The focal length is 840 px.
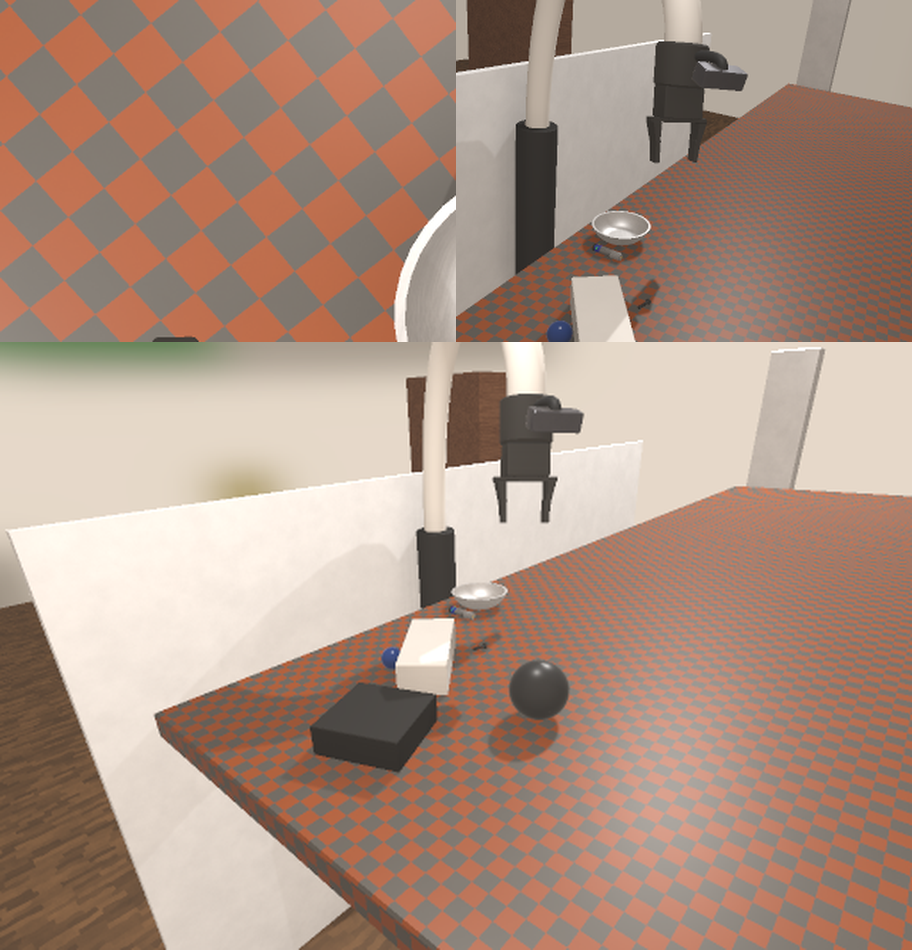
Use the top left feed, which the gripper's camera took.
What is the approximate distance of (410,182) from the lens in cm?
24.4

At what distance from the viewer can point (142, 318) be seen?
0.255 metres

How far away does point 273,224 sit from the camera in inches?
9.78

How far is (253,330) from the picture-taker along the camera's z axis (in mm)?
254

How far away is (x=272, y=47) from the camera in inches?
9.44
